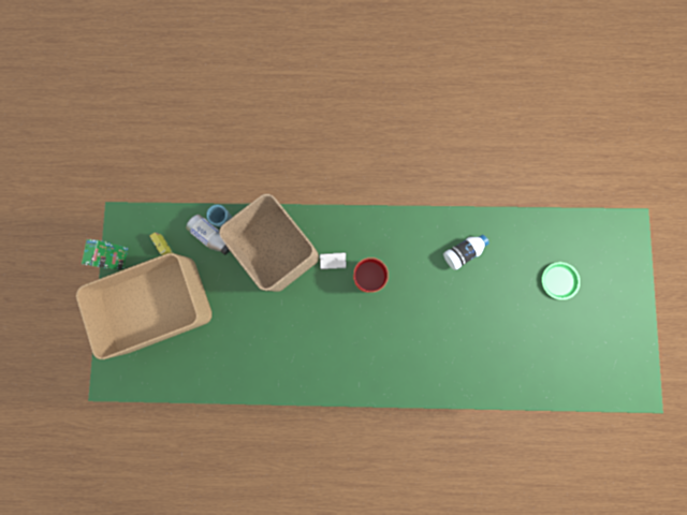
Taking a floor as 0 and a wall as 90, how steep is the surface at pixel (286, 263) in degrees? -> Approximately 0°
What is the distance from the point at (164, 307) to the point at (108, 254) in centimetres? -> Approximately 18.9 cm
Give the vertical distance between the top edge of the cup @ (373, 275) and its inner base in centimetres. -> Approximately 8.8 cm
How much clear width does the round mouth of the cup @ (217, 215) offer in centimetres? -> Approximately 4.4 cm
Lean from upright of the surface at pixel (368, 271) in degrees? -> Approximately 90°
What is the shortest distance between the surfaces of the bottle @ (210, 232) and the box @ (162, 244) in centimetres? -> Approximately 7.2 cm
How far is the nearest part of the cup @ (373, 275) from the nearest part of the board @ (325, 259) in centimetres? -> Approximately 2.7 cm
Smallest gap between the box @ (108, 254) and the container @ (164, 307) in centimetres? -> Approximately 2.7 cm
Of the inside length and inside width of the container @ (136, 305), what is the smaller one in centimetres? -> Approximately 18.0 cm
